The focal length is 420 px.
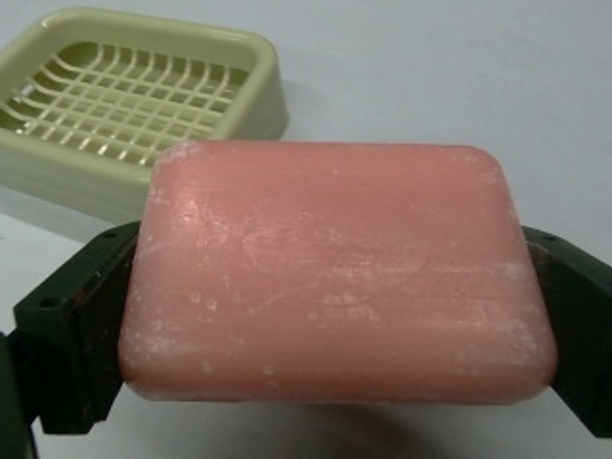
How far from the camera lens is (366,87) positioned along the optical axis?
0.639ft

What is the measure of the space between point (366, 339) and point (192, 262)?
32mm

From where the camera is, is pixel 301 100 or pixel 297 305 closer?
pixel 297 305

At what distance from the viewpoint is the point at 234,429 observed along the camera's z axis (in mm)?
119

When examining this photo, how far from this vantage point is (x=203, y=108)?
6.94 inches

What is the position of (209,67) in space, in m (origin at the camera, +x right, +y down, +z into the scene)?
(-0.042, -0.070, 0.178)

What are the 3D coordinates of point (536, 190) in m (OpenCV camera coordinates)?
(0.086, -0.015, 0.158)

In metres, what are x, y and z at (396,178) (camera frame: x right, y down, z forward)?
(0.017, -0.010, 0.081)

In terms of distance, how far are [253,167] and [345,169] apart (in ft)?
0.059

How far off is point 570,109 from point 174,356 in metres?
0.189

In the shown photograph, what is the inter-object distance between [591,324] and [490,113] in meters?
0.132

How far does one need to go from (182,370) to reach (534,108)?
0.594 ft

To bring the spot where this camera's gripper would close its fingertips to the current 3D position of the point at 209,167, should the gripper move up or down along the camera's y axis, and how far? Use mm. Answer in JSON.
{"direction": "up", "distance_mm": 19}

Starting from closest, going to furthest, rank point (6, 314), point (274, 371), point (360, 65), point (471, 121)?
point (274, 371), point (6, 314), point (471, 121), point (360, 65)

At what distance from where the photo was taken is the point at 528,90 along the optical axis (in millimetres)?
187

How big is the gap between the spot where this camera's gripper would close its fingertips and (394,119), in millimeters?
95

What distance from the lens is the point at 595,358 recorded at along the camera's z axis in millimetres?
69

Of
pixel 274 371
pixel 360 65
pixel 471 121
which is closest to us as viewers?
pixel 274 371

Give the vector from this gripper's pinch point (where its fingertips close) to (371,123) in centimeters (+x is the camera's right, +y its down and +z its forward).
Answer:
(2.4, -5.2, 6.9)

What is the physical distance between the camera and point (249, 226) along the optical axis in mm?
74

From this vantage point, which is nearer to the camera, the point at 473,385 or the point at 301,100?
the point at 473,385

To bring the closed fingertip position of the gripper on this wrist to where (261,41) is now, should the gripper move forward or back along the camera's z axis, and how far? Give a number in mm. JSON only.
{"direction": "forward", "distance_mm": 52}

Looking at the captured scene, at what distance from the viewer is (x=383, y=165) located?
0.083 meters

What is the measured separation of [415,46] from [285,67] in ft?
0.215

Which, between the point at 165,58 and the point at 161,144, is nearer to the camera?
the point at 161,144

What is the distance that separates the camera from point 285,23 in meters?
0.227

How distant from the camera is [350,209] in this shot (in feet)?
0.253
